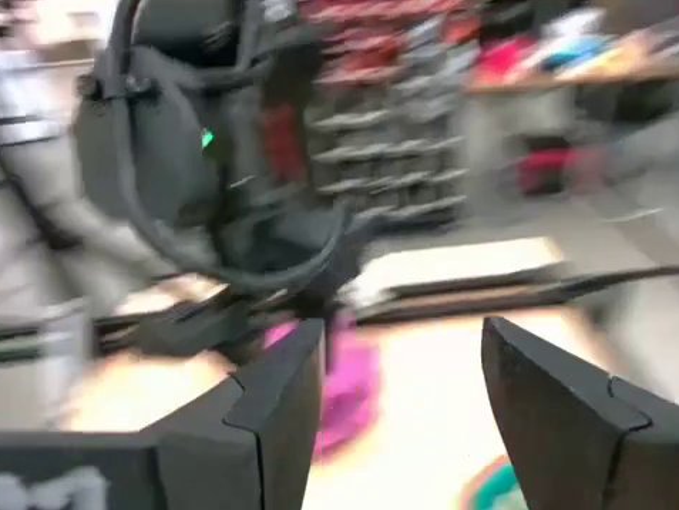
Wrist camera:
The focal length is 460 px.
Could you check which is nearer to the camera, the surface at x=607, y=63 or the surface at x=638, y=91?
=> surface at x=607, y=63
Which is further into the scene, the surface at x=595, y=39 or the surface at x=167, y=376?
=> surface at x=595, y=39
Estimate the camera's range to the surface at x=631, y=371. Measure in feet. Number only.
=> 1.9
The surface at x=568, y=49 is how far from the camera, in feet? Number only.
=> 7.3
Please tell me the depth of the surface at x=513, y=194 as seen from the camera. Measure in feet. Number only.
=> 8.9
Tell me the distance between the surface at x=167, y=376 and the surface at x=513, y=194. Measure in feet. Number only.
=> 8.1
